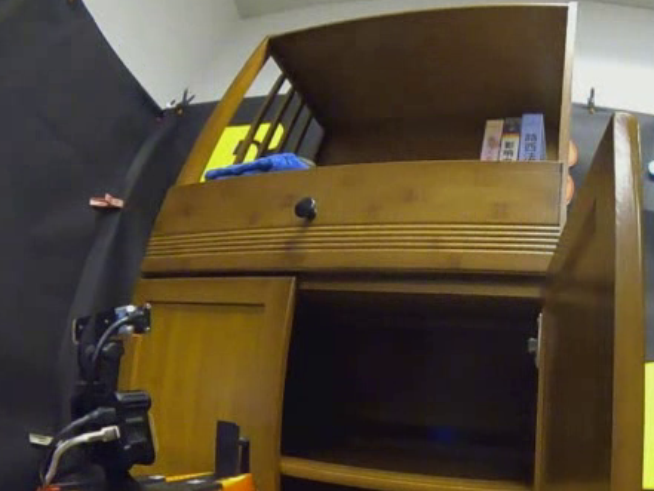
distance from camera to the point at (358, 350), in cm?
78.2 centimeters from the camera.
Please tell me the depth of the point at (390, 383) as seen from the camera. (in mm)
About 739 millimeters from the camera.
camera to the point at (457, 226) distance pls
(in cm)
48.5 centimeters or so.
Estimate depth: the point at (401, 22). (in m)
0.818 meters.
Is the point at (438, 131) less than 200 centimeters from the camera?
Yes
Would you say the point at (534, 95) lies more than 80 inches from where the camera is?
No
